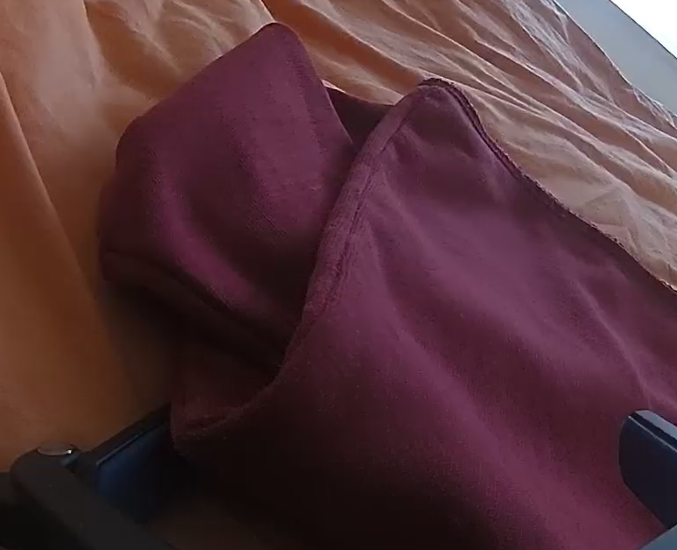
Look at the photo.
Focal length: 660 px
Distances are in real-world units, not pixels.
From point 424,43 to point 545,276 it is 10.9 in.
When point 480,233 and point 0,118 are compared by distance to the camera, the closer is point 0,118.
The estimated depth of point 268,63 from the camera is 8.5 in.
The depth of point 519,59 is 21.8 in.
In this image, point 545,276 is behind point 391,526 by roughly 4.9 in.
Seen from the camera, point 424,43 lies at a depth of 18.4 in.
Going straight from point 519,59 to point 480,233 covers 14.6 in.
The straight-line distance between point 268,63 and point 391,526 is 6.2 in.
